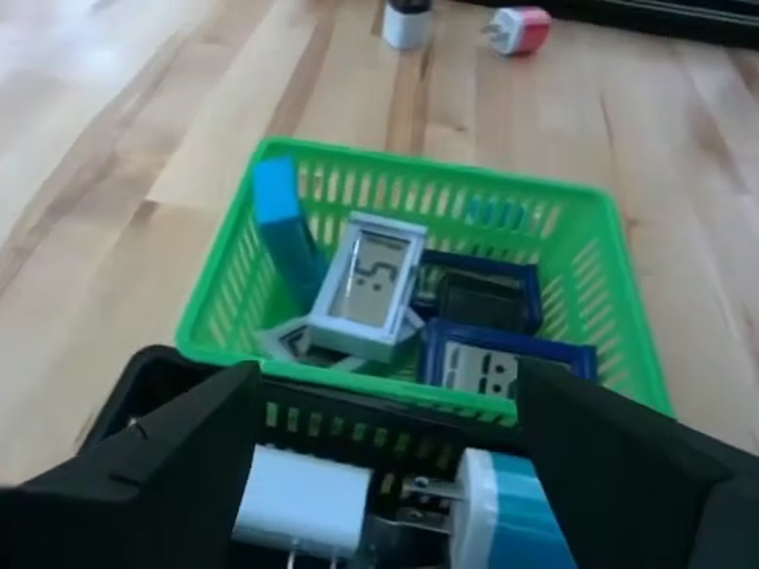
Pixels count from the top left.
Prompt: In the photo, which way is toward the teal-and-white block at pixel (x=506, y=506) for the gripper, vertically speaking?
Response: down

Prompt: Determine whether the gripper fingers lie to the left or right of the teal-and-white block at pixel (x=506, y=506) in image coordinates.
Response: left

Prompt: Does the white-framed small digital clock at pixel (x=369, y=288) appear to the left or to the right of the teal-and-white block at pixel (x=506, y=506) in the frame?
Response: left

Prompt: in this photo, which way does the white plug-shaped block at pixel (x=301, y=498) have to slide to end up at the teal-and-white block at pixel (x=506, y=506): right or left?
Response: right

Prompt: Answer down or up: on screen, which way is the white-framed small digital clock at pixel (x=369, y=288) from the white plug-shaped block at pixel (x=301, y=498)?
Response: up

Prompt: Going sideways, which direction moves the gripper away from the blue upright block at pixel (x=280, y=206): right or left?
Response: right

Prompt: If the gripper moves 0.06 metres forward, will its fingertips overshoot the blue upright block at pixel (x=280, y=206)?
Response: nope

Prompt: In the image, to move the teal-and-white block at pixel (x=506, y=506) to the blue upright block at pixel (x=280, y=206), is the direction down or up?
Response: up

